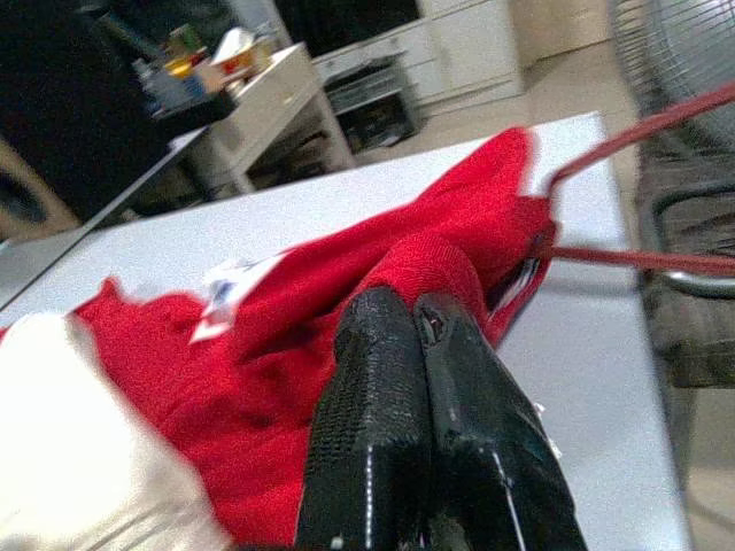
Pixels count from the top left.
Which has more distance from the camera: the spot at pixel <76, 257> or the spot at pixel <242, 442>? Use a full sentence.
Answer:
Out of the spot at pixel <242, 442> and the spot at pixel <76, 257>, the one further from the camera is the spot at pixel <76, 257>.
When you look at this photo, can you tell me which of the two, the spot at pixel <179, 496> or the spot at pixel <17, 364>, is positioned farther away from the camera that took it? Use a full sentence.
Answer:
Of the spot at pixel <179, 496> and the spot at pixel <17, 364>, the one sitting further away is the spot at pixel <17, 364>.
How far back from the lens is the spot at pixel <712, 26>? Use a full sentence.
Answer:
From the lens, the spot at pixel <712, 26> is about 0.469 m away.
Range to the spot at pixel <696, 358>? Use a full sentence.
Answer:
The photo places the spot at pixel <696, 358> at a depth of 0.581 m.
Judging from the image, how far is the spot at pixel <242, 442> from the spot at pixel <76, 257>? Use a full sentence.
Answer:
The direct distance between the spot at pixel <242, 442> and the spot at pixel <76, 257> works out to 0.604 m.
